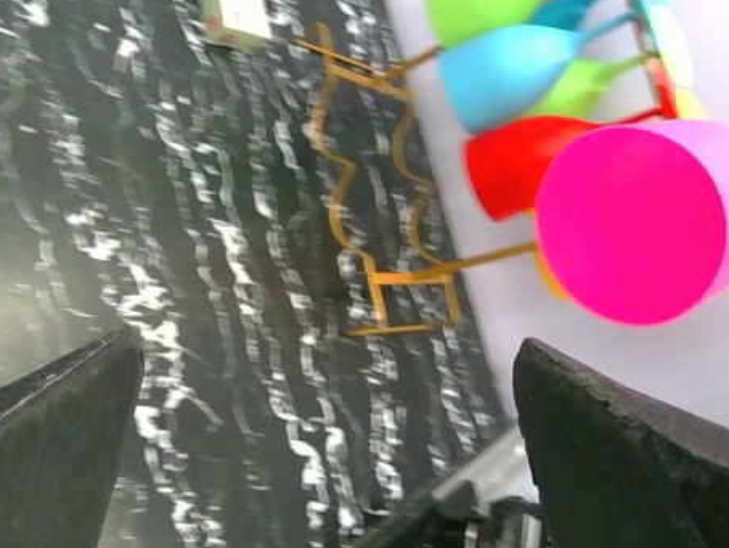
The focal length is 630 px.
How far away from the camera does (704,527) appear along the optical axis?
2.87 inches

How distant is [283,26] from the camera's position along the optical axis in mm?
699

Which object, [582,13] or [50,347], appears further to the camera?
[582,13]

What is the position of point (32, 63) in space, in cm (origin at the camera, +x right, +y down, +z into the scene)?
(-25.1, -15.9, 45.8)

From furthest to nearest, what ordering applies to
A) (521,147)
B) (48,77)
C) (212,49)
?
(212,49)
(521,147)
(48,77)

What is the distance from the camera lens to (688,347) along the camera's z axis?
76.9 centimetres

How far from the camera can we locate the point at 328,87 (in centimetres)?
73.2

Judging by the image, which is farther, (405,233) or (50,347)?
(405,233)

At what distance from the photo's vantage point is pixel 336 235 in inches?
26.97

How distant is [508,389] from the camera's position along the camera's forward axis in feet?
2.964

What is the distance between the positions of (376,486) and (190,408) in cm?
23.9

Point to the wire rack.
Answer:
(382, 288)

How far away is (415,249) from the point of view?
31.41 inches

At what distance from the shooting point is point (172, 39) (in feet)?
1.869

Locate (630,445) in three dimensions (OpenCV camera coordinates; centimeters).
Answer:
(3.7, 2.4, 9.1)

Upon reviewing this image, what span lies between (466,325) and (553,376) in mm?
742

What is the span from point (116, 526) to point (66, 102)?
12.52 inches

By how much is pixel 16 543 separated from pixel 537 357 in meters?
0.098
